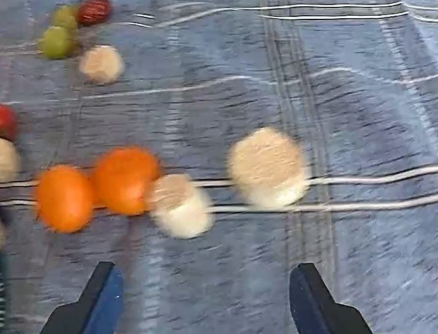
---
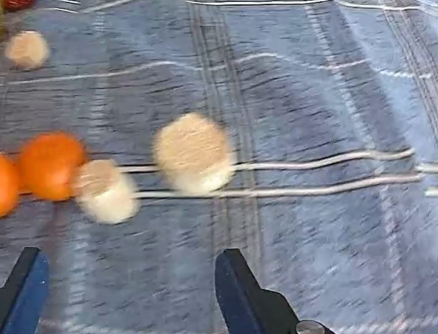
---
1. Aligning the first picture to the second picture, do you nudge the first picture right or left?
left
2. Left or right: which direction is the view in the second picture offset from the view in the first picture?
right
